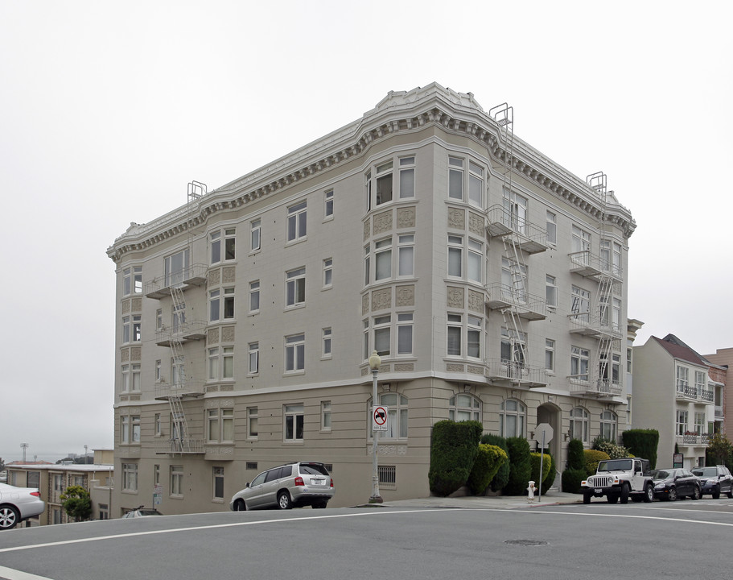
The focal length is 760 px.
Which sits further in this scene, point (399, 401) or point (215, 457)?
point (215, 457)

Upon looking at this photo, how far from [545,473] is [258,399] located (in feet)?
48.8

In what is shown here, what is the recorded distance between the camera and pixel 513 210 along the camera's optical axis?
36.9 m

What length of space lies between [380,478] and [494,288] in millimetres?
9786

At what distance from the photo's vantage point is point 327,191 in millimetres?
37500

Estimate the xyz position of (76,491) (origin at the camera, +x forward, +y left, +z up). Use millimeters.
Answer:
(60000, 22884, -15879)

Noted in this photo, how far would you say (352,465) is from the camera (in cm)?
3359

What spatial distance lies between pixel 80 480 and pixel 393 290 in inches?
1893

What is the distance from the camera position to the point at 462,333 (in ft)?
104

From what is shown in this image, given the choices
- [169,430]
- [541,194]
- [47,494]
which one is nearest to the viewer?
[541,194]

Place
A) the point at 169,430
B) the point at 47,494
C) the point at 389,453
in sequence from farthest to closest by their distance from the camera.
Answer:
the point at 47,494 > the point at 169,430 > the point at 389,453

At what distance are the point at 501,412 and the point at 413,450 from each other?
19.0 feet

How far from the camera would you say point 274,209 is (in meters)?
40.5

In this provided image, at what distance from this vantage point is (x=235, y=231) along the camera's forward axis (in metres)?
43.1

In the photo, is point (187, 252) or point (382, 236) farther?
point (187, 252)

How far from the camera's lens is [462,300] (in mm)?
31953

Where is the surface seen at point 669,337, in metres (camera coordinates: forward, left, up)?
(73.81, -29.40, -4.64)

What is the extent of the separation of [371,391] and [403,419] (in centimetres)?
230

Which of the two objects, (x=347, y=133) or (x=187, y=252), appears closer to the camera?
(x=347, y=133)

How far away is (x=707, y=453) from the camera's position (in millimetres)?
63375

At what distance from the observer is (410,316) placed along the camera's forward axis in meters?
31.7

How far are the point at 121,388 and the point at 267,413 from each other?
1806cm

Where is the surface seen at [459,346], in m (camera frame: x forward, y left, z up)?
(31.80, -3.90, -2.37)
